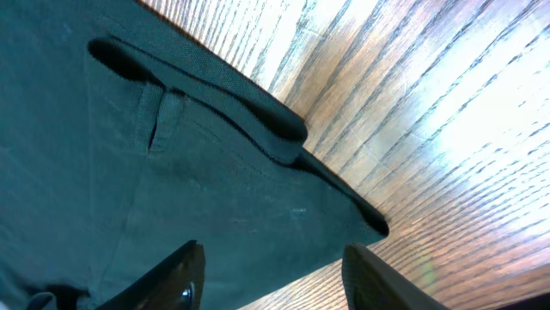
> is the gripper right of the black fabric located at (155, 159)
Yes.
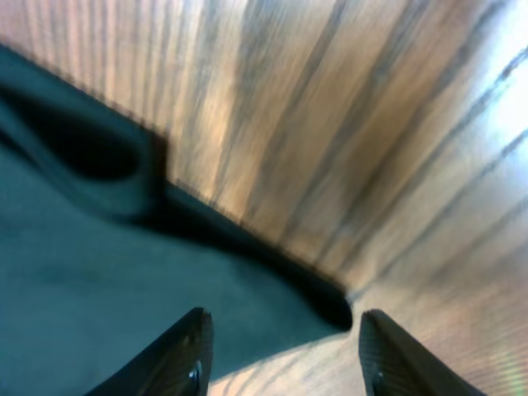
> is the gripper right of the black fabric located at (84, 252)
Yes.
